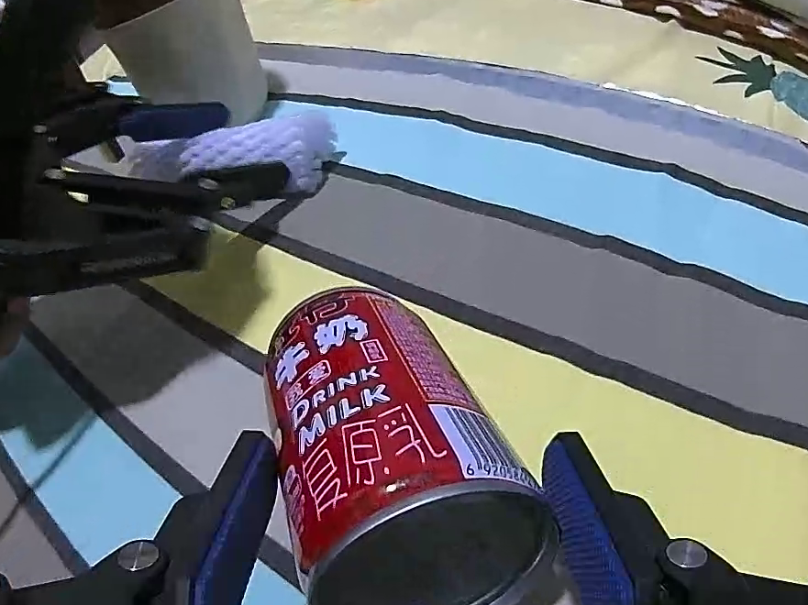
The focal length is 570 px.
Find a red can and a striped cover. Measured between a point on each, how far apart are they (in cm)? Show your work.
Red can: at (420, 526), depth ≈ 9.7 cm
Striped cover: at (655, 278), depth ≈ 19.0 cm
Offset across the image ≈ 10.1 cm
Depth offset = 19.0 - 9.7 = 9.3 cm
Straight-line distance = √(offset across the image² + depth offset²) = √(10.1² + 9.3²) = 13.7 cm
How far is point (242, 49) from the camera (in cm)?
29.3
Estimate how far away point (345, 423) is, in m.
0.111
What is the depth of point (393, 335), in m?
0.134
